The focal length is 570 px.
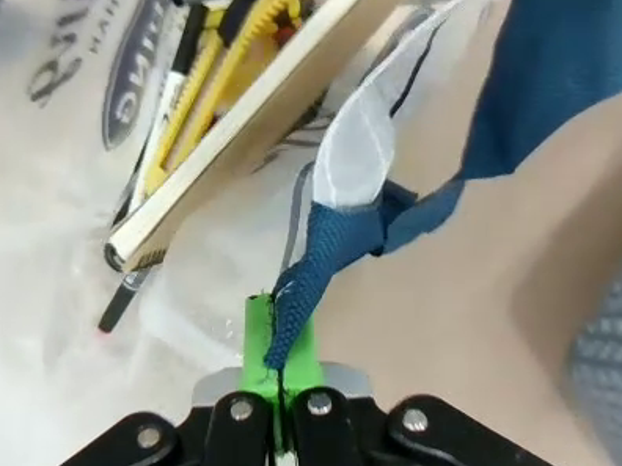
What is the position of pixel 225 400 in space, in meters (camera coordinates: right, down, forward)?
(-0.016, 0.032, 0.106)

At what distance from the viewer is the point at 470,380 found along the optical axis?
0.378 meters

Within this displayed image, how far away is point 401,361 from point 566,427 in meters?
0.138

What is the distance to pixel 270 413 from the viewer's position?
107mm

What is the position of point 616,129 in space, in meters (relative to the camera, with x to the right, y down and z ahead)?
(0.221, -0.071, 0.368)

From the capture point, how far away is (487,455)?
0.091m

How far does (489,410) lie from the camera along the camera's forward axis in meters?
0.379

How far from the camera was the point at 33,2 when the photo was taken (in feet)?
1.060

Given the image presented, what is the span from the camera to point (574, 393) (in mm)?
374

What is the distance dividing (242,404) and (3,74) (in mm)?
324

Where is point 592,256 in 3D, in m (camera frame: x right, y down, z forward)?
(0.199, 0.018, 0.371)

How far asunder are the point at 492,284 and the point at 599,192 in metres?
0.102

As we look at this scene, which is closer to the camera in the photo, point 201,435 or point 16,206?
point 201,435

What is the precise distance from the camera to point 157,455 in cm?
9.3

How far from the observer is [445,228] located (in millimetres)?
374

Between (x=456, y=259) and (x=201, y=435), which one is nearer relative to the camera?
(x=201, y=435)

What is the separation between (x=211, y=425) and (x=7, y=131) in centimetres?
31.8

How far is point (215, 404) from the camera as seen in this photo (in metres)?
0.105

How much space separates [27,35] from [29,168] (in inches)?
3.54
